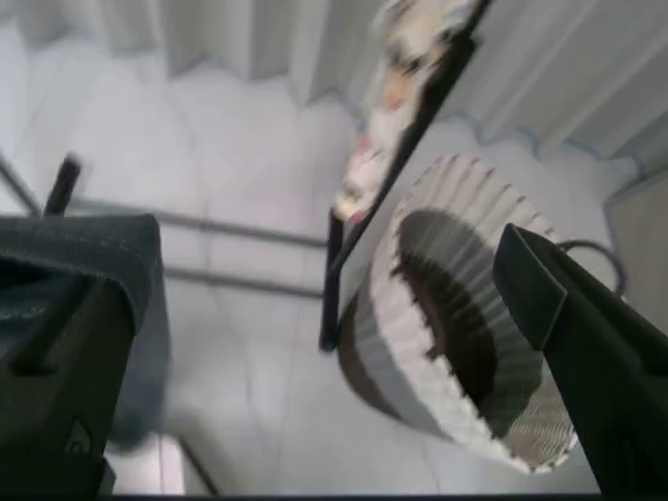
Query: In the actual world, the spot at (603, 29) is how far from the spot at (13, 132)? A rough figure will do. Reply in plain English.
Result: I'd say 1.51 m.
Query: Estimate the real-world distance between the spot at (532, 105) and the spot at (216, 233). A rough figure will do. Reply in plain English.
Result: Approximately 0.99 m.
Query: Could you tell me how far apart the spot at (216, 388) and the spot at (557, 192) really are? A rough figure will do. Reply in plain English.
Result: The distance is about 1.20 m.
Query: Which one is farther, camera-wise: the spot at (216, 233) or the spot at (532, 105)? Reply in plain English.
Result: The spot at (532, 105) is more distant.
Query: Camera distance of the spot at (213, 149)? A rough figure will do. Reply in plain English.
Result: 1.22 m or so.
